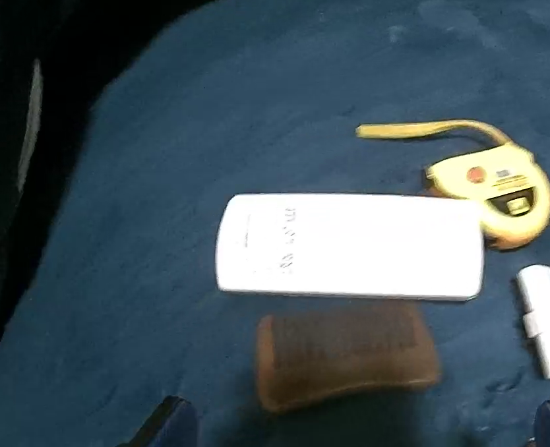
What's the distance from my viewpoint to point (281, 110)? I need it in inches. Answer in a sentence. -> The image puts point (281, 110) at a depth of 11.5 in.
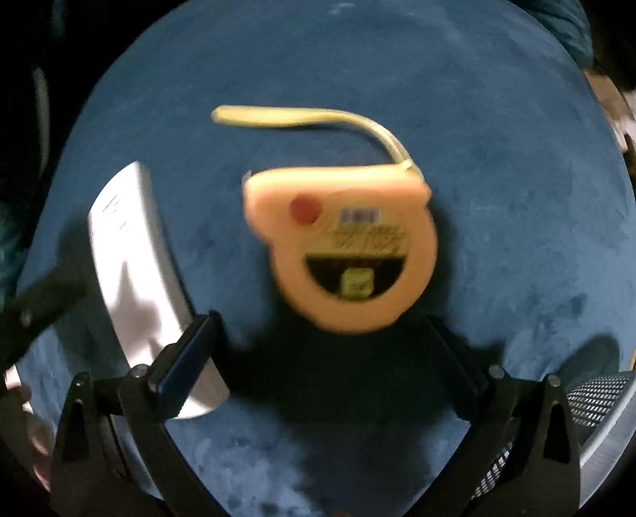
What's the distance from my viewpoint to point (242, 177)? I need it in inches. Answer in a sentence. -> The image puts point (242, 177) at a depth of 4.9 in.
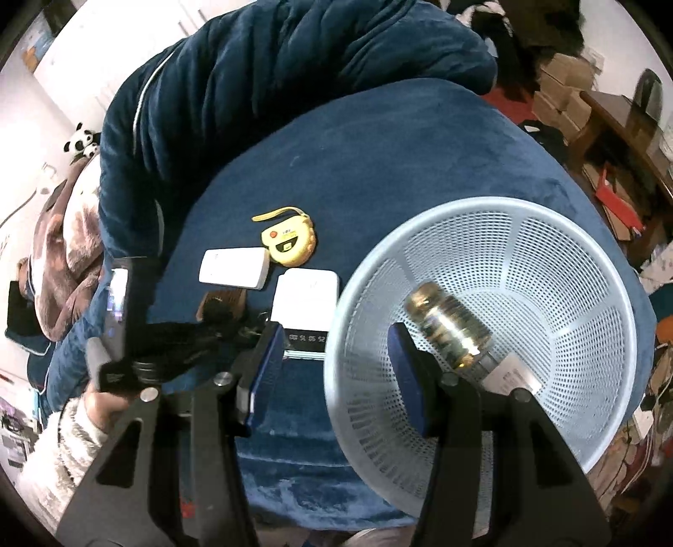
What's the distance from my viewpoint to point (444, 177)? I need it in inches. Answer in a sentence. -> The image puts point (444, 177) at a depth of 12.2 in.
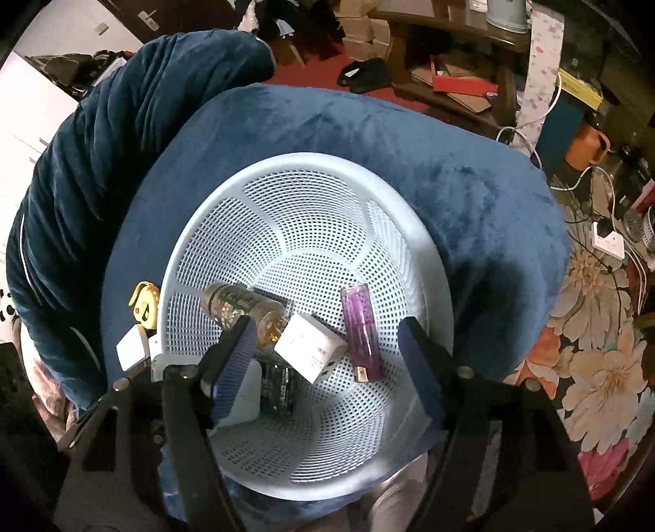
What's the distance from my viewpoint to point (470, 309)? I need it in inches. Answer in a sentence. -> The image puts point (470, 309) at a depth of 6.7 in.
